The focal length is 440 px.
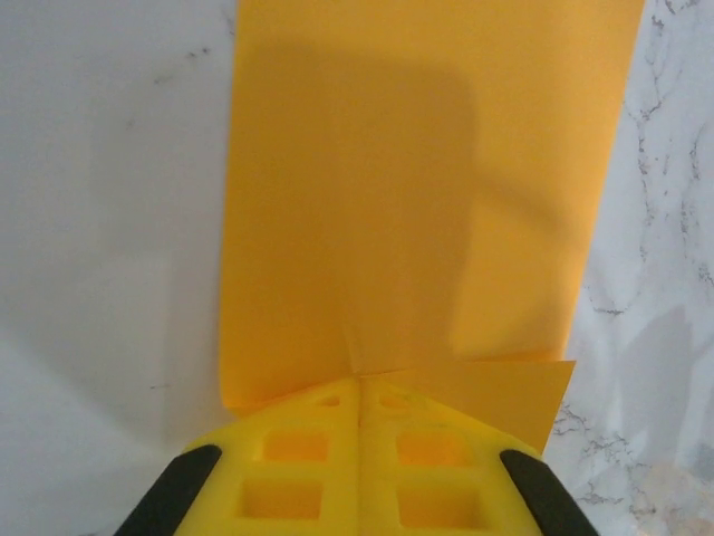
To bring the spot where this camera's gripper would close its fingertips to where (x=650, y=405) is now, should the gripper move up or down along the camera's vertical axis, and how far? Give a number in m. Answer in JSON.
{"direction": "down", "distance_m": 0.027}

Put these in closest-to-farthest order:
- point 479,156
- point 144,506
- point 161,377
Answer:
point 144,506 → point 161,377 → point 479,156

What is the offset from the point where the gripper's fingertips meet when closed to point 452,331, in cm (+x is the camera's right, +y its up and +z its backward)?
(2.2, 1.4, -0.9)

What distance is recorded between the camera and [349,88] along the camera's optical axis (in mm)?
78

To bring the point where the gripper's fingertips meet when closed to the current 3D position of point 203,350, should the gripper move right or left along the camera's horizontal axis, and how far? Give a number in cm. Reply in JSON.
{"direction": "left", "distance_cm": 2.7}

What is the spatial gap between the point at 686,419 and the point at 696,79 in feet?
0.483

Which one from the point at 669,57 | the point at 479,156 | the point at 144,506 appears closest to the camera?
the point at 144,506

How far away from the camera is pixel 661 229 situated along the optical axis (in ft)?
0.489

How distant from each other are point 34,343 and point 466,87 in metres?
0.090

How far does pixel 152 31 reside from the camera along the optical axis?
6.2 cm

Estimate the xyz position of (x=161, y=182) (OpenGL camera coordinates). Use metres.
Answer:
(-0.030, 0.013, -0.066)

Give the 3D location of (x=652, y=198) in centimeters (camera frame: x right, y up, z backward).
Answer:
(9.7, 2.2, -14.2)

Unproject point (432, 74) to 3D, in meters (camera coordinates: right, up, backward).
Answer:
(0.015, 0.038, -0.087)

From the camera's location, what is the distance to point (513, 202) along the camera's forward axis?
0.348ft

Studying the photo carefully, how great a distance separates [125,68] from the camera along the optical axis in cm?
6.1

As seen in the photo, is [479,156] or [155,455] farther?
[479,156]

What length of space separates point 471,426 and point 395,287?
0.107ft

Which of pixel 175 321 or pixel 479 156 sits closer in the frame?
pixel 175 321

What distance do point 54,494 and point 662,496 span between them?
9.52 inches

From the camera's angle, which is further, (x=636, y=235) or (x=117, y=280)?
(x=636, y=235)

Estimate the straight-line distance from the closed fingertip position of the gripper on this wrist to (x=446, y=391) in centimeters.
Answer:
2.4

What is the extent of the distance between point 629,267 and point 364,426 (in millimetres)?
118

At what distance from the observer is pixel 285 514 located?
60 mm

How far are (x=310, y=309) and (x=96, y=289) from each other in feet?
0.117

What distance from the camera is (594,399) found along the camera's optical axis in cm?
14.9

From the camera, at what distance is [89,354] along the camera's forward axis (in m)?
0.066

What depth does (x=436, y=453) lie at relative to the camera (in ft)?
0.235
